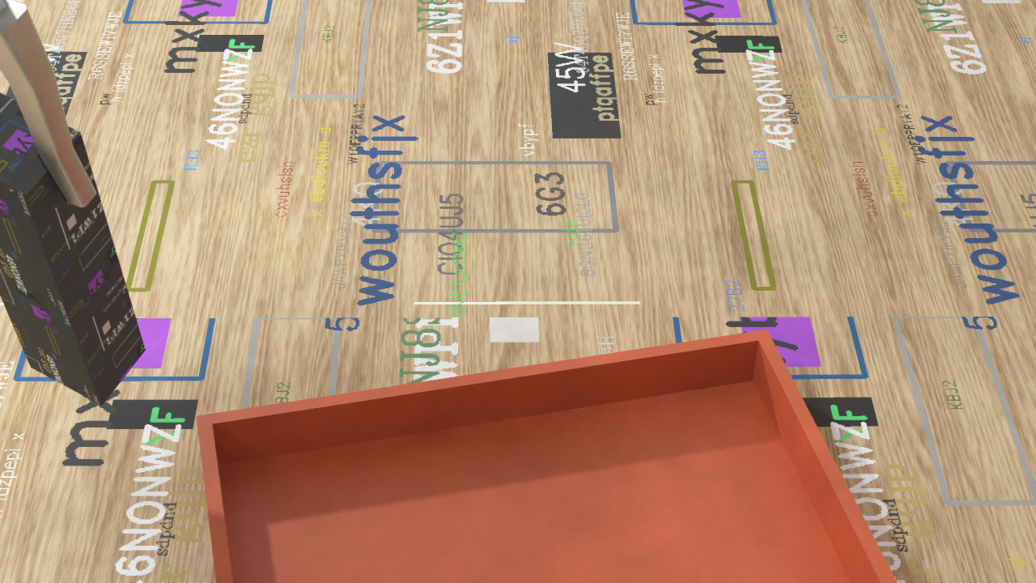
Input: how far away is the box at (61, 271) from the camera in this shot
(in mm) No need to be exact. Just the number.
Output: 703
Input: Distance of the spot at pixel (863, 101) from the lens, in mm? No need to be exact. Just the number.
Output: 1136
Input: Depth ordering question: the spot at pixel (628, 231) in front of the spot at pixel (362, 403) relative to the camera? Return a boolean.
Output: false
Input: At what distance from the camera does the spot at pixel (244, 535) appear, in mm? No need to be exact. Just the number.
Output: 830
